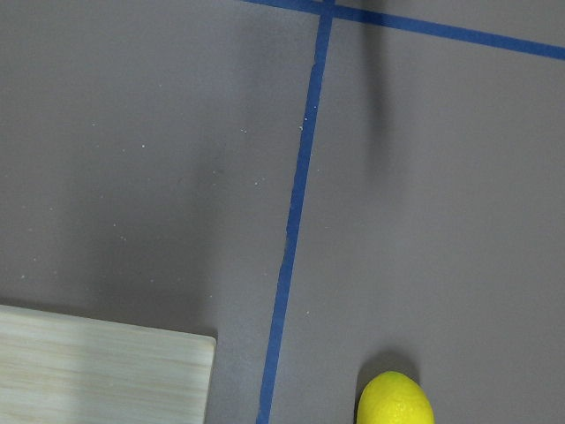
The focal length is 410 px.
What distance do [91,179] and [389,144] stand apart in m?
0.235

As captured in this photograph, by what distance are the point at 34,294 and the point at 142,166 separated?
128mm

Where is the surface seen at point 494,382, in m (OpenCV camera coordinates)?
(0.172, 0.140, 0.330)

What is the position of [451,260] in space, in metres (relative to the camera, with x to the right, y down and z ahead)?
(0.136, 0.040, 0.328)

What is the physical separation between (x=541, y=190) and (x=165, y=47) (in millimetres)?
322

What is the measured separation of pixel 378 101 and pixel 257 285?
0.574ft

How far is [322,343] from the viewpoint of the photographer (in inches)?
12.70

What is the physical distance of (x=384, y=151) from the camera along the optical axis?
325 mm

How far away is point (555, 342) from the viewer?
0.332m

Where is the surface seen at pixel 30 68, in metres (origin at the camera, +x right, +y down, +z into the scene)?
(-0.193, -0.109, 0.310)

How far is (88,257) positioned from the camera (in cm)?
31.4

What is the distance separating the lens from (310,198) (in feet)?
1.057

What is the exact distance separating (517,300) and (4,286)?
405 mm

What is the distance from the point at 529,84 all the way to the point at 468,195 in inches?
4.10

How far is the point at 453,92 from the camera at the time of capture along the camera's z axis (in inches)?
12.89

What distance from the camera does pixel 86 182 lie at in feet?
1.029

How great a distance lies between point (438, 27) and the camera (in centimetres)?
32.6

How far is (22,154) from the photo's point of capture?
0.311 metres
